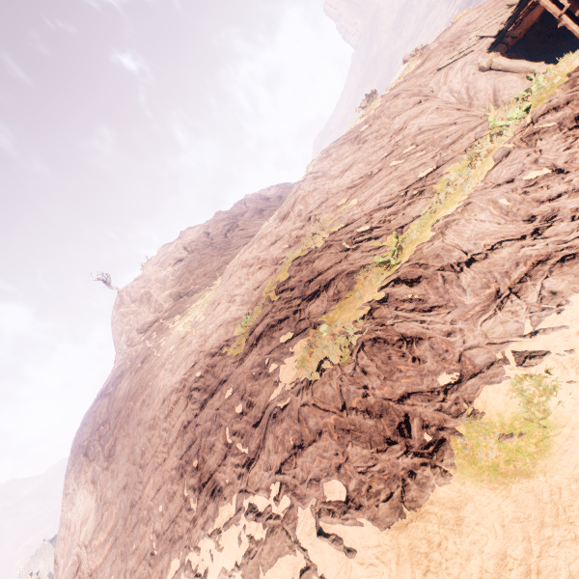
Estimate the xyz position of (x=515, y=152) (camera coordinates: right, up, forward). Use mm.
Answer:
(4573, 2758, 6333)

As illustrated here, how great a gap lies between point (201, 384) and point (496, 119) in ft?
44.0

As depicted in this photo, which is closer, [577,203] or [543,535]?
[543,535]

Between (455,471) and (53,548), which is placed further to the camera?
(53,548)

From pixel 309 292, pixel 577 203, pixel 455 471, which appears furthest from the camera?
pixel 309 292

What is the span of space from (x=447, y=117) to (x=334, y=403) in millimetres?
11851

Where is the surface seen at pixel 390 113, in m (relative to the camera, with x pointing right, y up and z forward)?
(4.44, 7.76, 13.83)

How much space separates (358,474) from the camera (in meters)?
5.02

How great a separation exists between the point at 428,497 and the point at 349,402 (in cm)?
181

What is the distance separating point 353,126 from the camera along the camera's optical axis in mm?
16888

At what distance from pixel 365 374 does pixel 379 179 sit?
27.2 feet

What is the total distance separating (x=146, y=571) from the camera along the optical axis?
10166 mm

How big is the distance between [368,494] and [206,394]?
845cm

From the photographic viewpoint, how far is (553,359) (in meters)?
3.99

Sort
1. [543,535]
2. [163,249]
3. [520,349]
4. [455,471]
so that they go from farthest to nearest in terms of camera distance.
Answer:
[163,249] > [520,349] > [455,471] > [543,535]

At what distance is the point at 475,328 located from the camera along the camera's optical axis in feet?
16.9

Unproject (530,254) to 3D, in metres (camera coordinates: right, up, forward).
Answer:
(4.01, 0.58, 5.18)

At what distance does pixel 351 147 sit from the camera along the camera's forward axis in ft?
48.1

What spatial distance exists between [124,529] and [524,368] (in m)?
18.5

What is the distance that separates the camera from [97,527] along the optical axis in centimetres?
1818

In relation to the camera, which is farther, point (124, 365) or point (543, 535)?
point (124, 365)

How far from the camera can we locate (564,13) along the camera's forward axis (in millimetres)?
9601

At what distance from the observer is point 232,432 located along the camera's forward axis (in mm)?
8986
